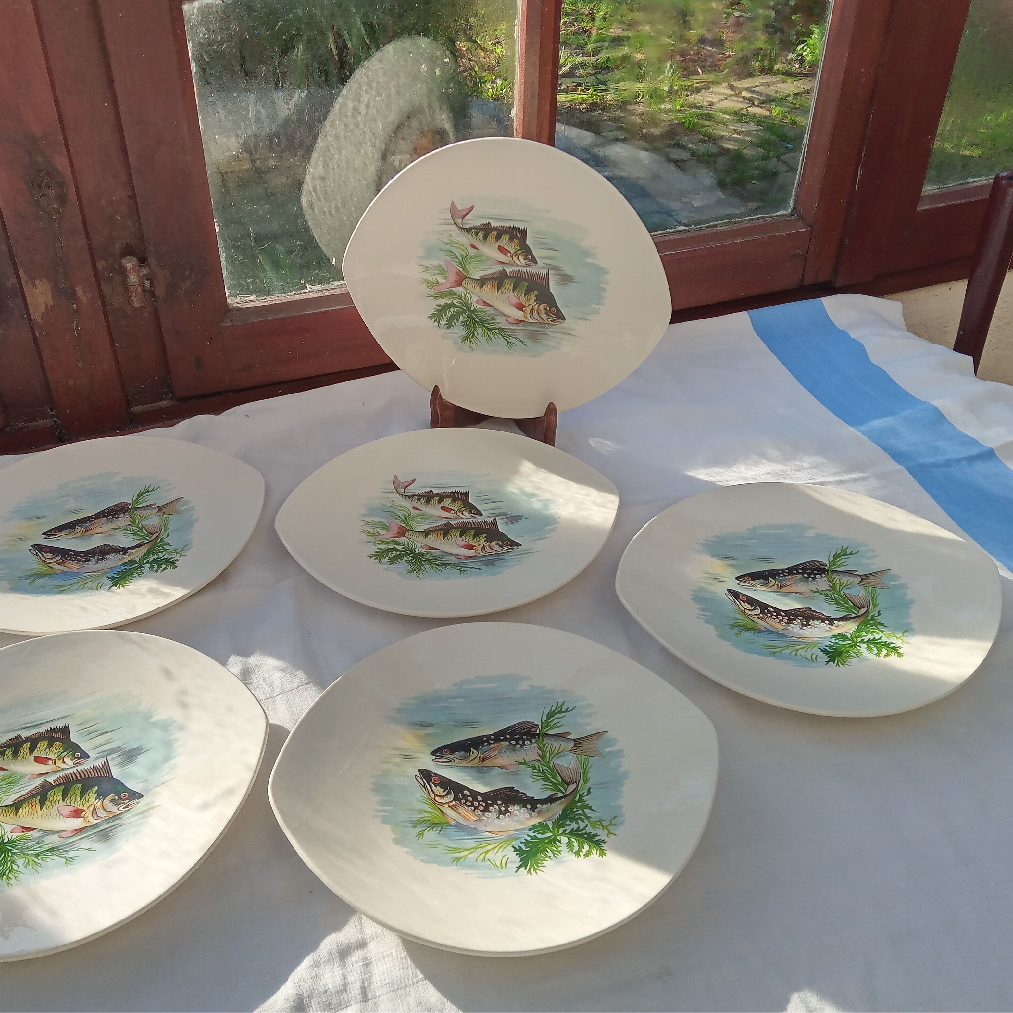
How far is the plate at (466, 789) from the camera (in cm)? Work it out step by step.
Opposite edges: (268, 789), (715, 789)
Actual size ~ 24.6 cm
Apparent size = 715 - 268 = 447 px
Focal length ~ 1090 px
Distance = focal length * actual size / apparent size = 1090 * 24.6 / 447 = 60.0 cm
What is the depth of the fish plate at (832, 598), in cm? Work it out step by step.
Opposite edges: (632, 537), (985, 657)
Actual size ~ 24.3 cm
Apparent size = sqrt((985 - 632)**2 + (657 - 537)**2) = 373 px
Distance = focal length * actual size / apparent size = 1090 * 24.3 / 373 = 71.0 cm
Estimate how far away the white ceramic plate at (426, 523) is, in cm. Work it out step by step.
Opposite edges: (274, 523), (613, 523)
Actual size ~ 24.2 cm
Apparent size = 613 - 274 = 339 px
Distance = focal length * actual size / apparent size = 1090 * 24.2 / 339 = 77.8 cm
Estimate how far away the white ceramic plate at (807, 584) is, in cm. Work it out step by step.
Opposite edges: (632, 538), (985, 655)
Actual size ~ 24.2 cm
Apparent size = sqrt((985 - 632)**2 + (655 - 538)**2) = 372 px
Distance = focal length * actual size / apparent size = 1090 * 24.2 / 372 = 70.9 cm
